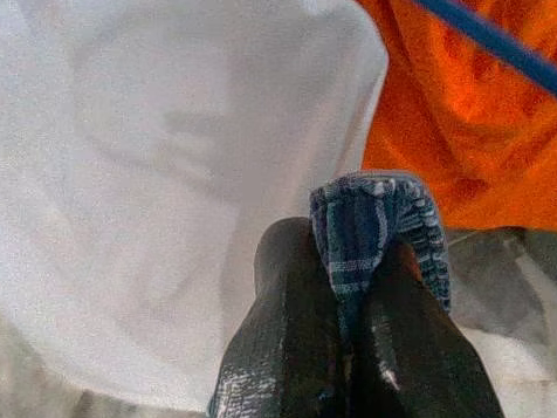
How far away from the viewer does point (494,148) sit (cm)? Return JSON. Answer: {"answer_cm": 40.8}
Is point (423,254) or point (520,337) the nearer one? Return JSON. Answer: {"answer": "point (423,254)"}
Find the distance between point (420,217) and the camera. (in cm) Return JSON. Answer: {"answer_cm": 8.5}
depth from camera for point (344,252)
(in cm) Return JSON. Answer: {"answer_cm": 7.1}
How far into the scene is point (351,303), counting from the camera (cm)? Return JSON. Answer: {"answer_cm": 7.0}
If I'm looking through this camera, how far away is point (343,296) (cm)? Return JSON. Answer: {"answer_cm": 7.0}
